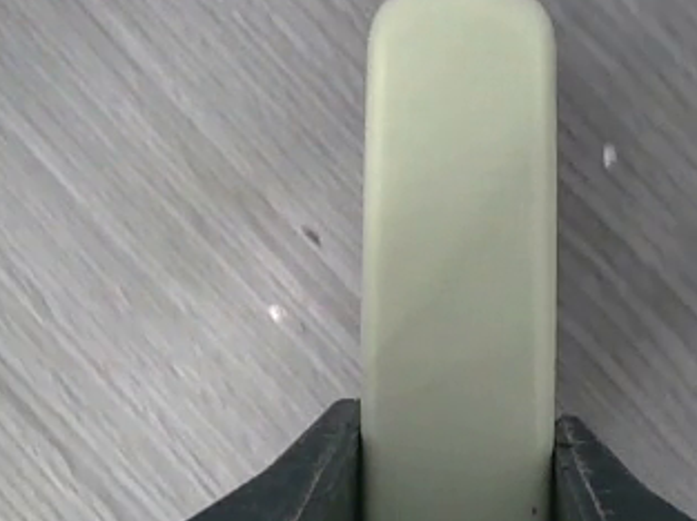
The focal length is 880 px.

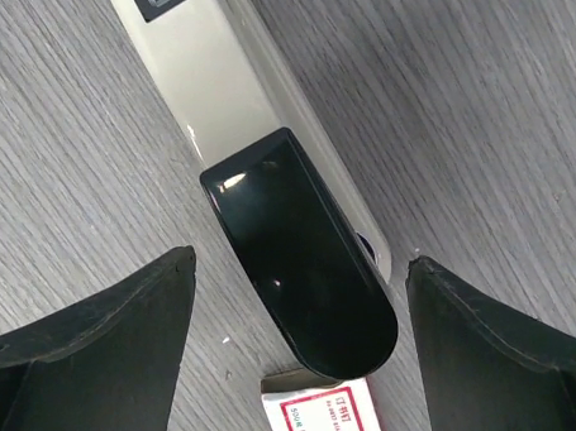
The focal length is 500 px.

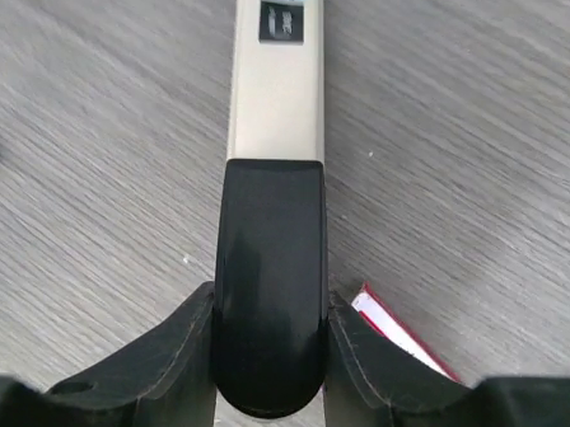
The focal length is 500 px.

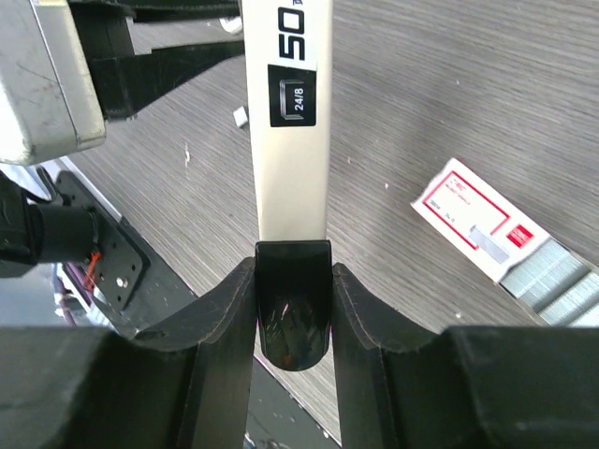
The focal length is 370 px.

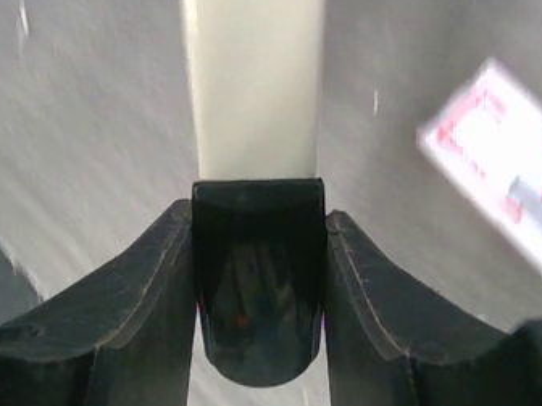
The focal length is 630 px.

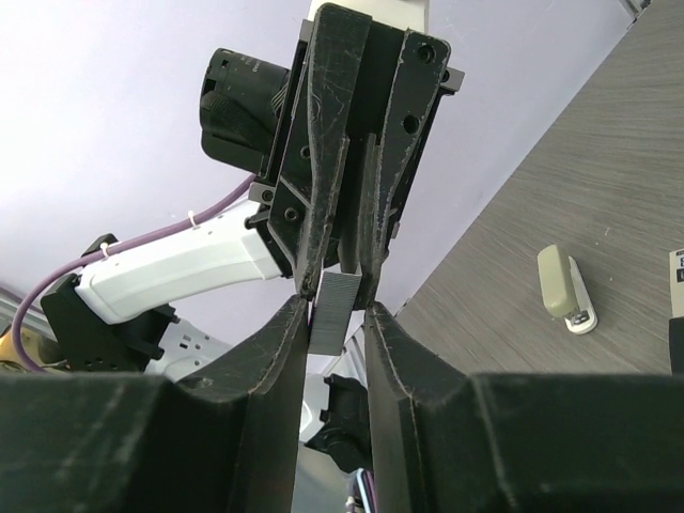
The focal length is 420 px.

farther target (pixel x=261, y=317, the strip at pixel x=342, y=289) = Pixel x=261, y=317.
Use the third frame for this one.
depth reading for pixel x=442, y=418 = 4 centimeters.
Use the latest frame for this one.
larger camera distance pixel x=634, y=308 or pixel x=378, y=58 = Pixel x=634, y=308.
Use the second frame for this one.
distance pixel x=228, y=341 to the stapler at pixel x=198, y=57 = 11 centimeters.
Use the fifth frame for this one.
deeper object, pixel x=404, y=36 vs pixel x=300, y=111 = Pixel x=404, y=36.
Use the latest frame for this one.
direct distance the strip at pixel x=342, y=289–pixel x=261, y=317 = 69 centimeters.
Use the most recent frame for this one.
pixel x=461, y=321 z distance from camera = 60 centimeters.
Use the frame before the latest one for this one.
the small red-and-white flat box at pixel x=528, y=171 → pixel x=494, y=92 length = 3 centimeters.
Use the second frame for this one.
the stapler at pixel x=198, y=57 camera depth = 12 centimeters.
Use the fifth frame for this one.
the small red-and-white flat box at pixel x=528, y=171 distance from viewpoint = 22 centimeters.
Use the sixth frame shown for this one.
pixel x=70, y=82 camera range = 58 centimeters.
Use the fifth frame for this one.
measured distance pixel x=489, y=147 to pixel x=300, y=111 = 12 centimeters.
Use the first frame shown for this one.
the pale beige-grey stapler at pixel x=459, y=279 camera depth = 12 centimeters.
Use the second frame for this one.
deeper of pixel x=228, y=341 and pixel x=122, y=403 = Pixel x=228, y=341.
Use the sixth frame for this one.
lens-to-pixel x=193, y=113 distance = 62 centimeters.
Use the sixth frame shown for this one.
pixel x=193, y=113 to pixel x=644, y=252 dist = 61 centimeters.
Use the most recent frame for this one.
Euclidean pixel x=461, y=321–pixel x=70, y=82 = 65 centimeters.
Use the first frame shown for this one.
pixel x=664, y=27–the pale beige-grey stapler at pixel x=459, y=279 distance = 7 centimeters.
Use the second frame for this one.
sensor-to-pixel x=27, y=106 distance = 17 centimeters.
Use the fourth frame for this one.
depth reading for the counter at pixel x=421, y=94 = 24 centimeters.
